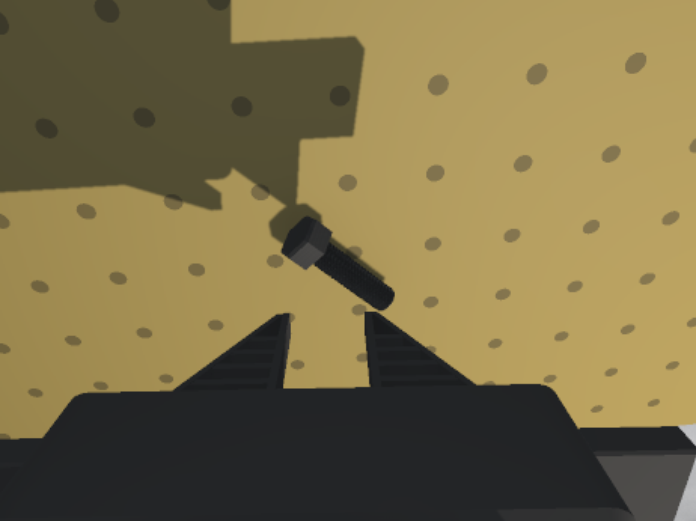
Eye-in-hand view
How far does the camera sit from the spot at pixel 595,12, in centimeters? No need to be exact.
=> roughly 14cm
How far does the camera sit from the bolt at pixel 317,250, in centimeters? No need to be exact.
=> roughly 16cm
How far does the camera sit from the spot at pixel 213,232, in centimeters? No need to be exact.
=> roughly 17cm
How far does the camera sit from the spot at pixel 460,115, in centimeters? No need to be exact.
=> roughly 15cm
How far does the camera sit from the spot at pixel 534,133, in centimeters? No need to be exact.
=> roughly 16cm
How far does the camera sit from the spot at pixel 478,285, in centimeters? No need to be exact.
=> roughly 19cm
